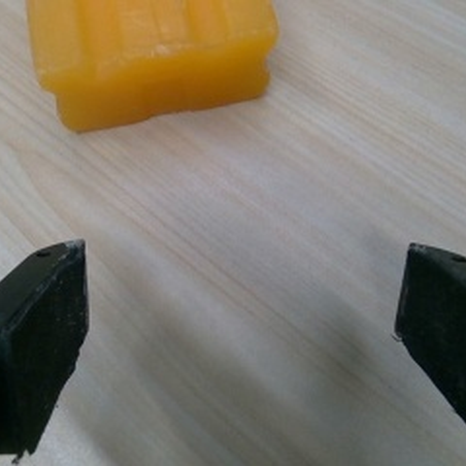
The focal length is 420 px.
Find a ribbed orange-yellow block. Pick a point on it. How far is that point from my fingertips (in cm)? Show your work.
Where the fingertips would meet: pixel (234, 265), depth: about 11.2 cm
Ribbed orange-yellow block: pixel (140, 59), depth: about 11.9 cm
Ahead = object depth - fingertip depth = 11.9 - 11.2 = 0.7 cm
Right of the fingertips: about -2.6 cm
Down from the fingertips: about -5.8 cm
Straight-line distance = sqrt(ahead^2 + right^2 + down^2) = sqrt(0.7^2 + (-2.6)^2 + (-5.8)^2) = 6.4 cm
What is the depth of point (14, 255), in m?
0.132
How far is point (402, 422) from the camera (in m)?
0.115
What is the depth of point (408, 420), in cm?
11.5
